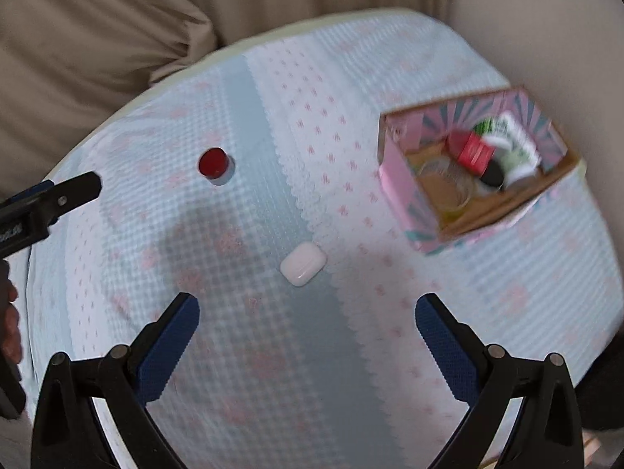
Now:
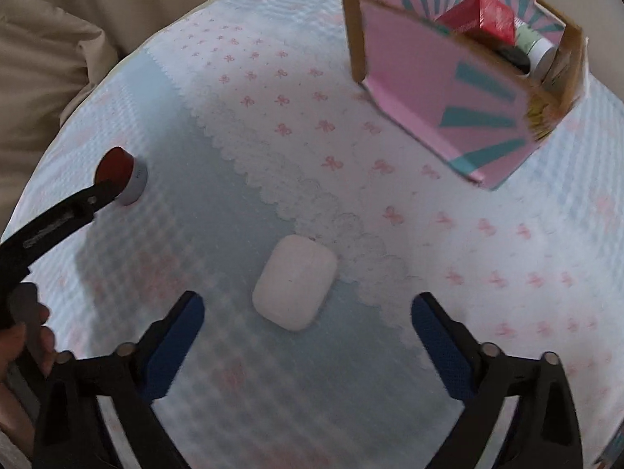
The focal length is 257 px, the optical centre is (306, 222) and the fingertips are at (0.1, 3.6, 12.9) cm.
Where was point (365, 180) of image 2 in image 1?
[355, 226]
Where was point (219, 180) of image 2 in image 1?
[280, 195]
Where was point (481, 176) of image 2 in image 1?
[419, 245]
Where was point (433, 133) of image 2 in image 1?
[403, 213]
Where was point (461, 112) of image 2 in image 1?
[415, 210]
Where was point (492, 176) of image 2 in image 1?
[424, 248]
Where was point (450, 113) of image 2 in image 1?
[410, 208]
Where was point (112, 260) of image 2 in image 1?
[197, 216]
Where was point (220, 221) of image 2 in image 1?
[275, 219]
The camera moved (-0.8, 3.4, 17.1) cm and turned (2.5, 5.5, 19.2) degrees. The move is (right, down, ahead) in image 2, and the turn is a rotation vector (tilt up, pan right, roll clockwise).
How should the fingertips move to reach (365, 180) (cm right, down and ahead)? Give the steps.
Same point in image 1: (355, 226)
Lens distortion: small
With the camera's turn undone = (355, 226) rotated by (-2.5, -5.5, -19.2) degrees = (331, 225)
Parallax in y = 225 − 180 = 45 px
Pixels from centre = 225 − 222 = 3 px
Depth = (focal length × move down − pixels from centre × move ahead) ÷ parallax = (257 × 3.4 − 3 × 17.1) ÷ 45 = (873.8 − 51.3) ÷ 45 = 822.5 ÷ 45 = 18.3 cm
Right of the camera = (x − centre x) × depth ÷ focal length = (365 − 306) × 18.3 ÷ 257 = 4.2 cm
Down from the camera = (y − centre y) × depth ÷ focal length = (180 − 222) × 18.3 ÷ 257 = -3.0 cm
From the fingertips = (right, down, depth) − fingertips = (4.2, -3.0, 18.3) − (0.1, 3.6, 12.9) = (4.1, -6.6, 5.4) cm
If I closed now, would that point be between the fingertips? no
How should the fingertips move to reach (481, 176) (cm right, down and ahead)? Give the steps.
Same point in image 1: (419, 245)
Lens distortion: too large to triangulate
Depth by eye ≈ 16.0 cm
Right of the camera ≈ 13.3 cm
Down from the camera ≈ -3.5 cm
From the fingertips = (right, down, depth) − fingertips = (13.3, -3.5, 16.0) − (0.1, 3.6, 12.9) = (13.2, -7.1, 3.1) cm
If I closed now, would that point be between the fingertips? no
